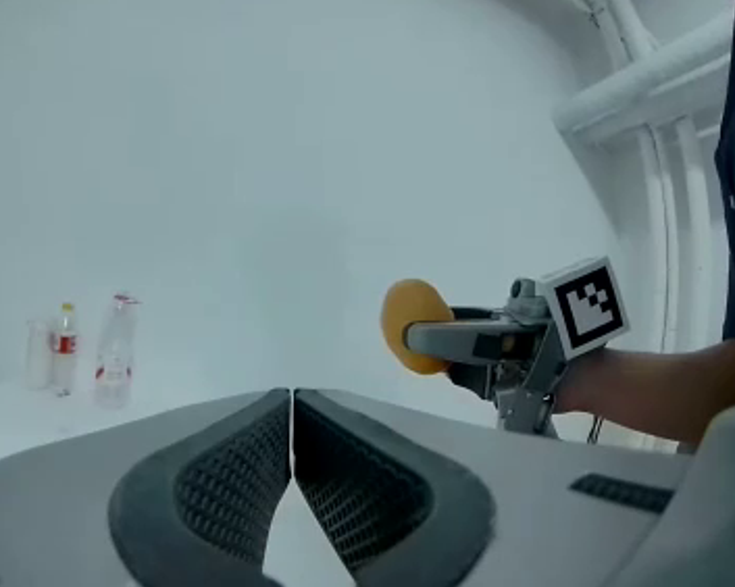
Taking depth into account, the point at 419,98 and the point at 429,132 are 14.5 centimeters apart.
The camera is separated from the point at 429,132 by 111.5 centimeters.
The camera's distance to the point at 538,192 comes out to 138.5 centimeters.
